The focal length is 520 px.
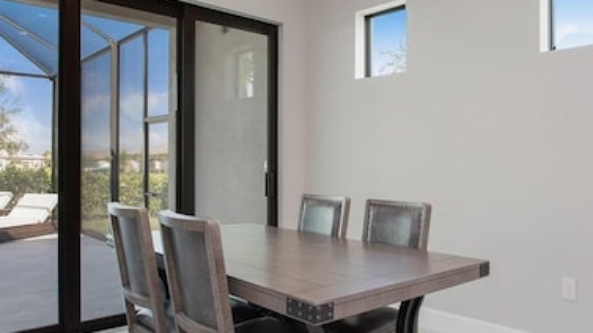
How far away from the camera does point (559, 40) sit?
3040 mm

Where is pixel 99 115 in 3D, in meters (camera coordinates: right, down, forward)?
(-1.37, -0.36, 3.84)

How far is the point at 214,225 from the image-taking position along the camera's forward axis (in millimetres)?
1740

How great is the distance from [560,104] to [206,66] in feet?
9.08

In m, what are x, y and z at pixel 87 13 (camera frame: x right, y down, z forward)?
(-1.43, -1.06, 3.78)

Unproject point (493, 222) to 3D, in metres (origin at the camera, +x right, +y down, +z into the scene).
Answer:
(1.29, 0.37, 3.29)

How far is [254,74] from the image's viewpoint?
15.5 ft

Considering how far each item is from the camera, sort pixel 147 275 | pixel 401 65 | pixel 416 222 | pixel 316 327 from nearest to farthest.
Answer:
pixel 316 327, pixel 147 275, pixel 416 222, pixel 401 65

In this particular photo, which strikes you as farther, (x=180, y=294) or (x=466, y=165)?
(x=466, y=165)

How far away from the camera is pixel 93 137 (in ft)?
12.5

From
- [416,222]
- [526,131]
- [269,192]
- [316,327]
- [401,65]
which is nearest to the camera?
[316,327]

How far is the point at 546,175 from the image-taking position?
9.83ft

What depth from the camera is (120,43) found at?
13.0ft

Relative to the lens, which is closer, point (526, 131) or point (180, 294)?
point (180, 294)

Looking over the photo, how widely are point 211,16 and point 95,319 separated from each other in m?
2.46

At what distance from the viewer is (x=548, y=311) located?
299 cm

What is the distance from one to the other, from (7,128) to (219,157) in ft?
5.11

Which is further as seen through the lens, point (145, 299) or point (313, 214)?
point (313, 214)

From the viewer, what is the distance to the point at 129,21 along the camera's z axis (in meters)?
4.01

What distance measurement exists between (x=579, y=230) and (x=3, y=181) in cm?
354

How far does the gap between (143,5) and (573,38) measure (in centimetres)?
301

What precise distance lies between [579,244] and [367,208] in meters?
1.27

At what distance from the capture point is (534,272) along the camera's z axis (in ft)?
10.0
